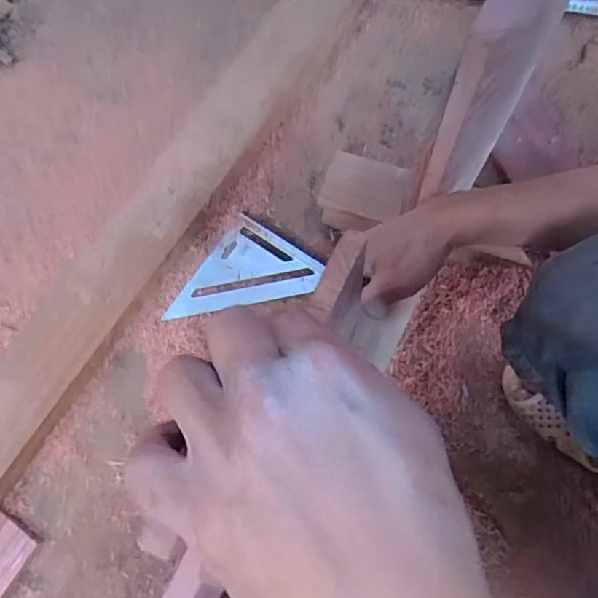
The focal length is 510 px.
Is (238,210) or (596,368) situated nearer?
(596,368)

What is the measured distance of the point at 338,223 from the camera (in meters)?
0.710

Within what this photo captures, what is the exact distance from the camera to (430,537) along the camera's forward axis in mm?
148

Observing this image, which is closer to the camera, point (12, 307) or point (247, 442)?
point (247, 442)

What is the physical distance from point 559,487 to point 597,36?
0.660 meters

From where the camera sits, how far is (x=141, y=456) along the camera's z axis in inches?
7.35

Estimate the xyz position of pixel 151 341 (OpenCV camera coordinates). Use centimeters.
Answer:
(-19.9, 5.9, 71.7)

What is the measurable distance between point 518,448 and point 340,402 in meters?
0.554

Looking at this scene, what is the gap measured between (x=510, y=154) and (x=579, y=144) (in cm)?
11.4

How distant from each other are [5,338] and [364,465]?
72.9cm

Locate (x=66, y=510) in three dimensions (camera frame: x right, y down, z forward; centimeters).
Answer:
(-29.3, 27.0, 67.4)

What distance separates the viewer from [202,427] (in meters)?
0.175

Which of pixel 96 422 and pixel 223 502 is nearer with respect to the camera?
pixel 223 502

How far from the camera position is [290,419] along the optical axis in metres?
0.159

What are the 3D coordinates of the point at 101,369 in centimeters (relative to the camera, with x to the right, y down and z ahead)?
(-26.6, 9.7, 71.8)

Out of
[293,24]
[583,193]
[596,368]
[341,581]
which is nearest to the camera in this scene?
[341,581]

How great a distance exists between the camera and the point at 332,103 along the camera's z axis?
0.786 meters

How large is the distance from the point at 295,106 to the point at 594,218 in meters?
0.512

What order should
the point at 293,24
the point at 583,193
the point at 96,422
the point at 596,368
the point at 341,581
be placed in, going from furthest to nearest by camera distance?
the point at 293,24, the point at 96,422, the point at 583,193, the point at 596,368, the point at 341,581

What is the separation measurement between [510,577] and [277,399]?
57.8cm

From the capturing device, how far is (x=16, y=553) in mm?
661

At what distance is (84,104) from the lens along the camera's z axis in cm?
85.1

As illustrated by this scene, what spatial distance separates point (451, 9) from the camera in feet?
2.657
